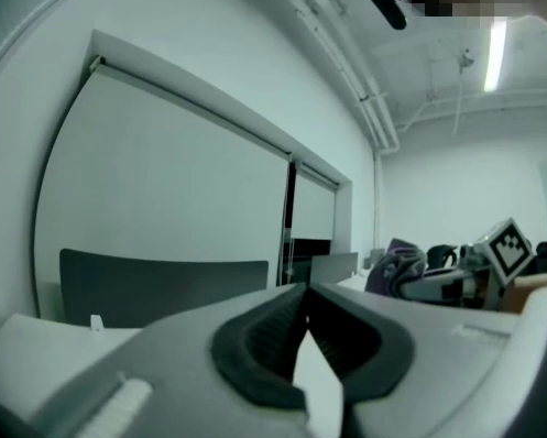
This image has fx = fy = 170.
Between the surface at (151, 178) and the surface at (280, 280), the nearer to the camera turns out to be the surface at (151, 178).
The segment joining the surface at (345, 57) and the surface at (162, 299) has a length of 2.178 meters.
In this image, the depth of the surface at (162, 299) is roughly 0.532 meters.
The segment joining the surface at (151, 178) and the surface at (280, 280) has a length of 0.989 meters.
From the surface at (258, 196) to the surface at (154, 117) it is 0.710 meters.
